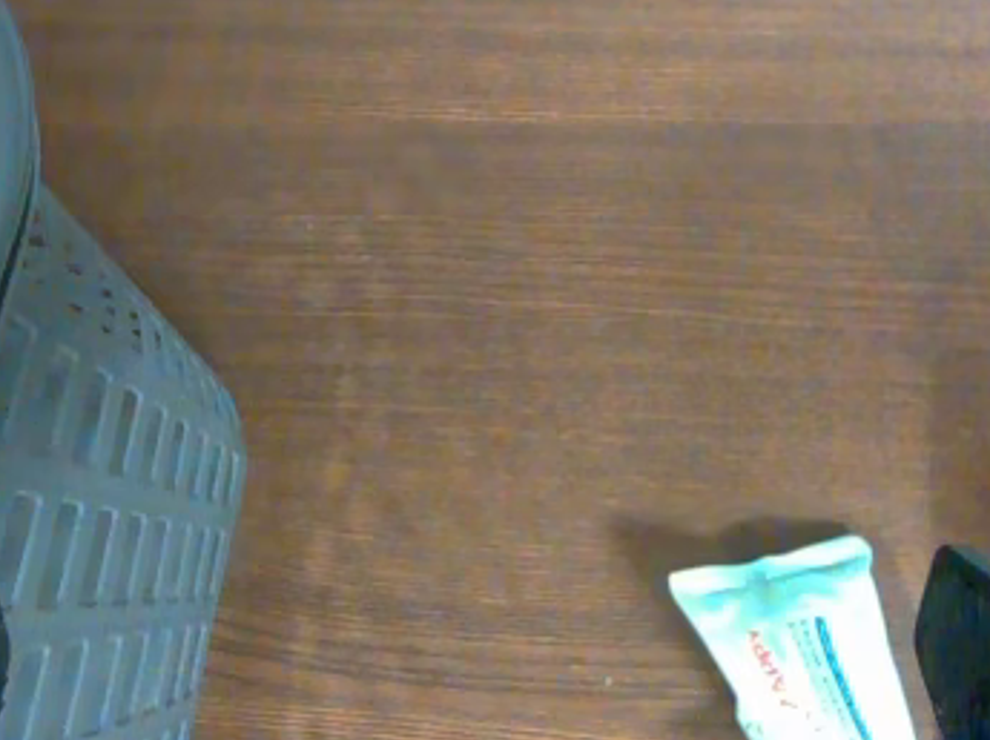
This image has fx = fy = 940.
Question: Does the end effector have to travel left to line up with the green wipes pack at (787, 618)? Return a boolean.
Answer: false

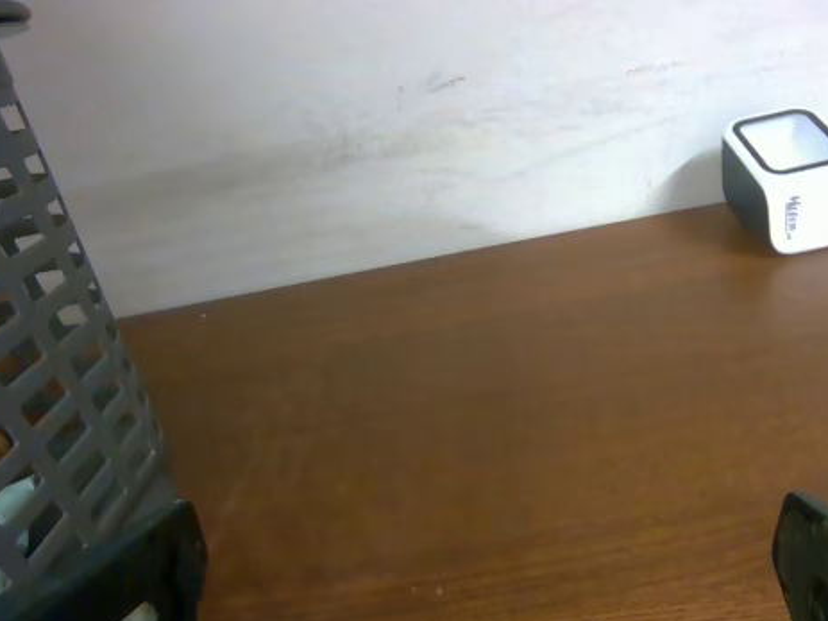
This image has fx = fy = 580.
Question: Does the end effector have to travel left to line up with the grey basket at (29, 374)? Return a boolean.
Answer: true

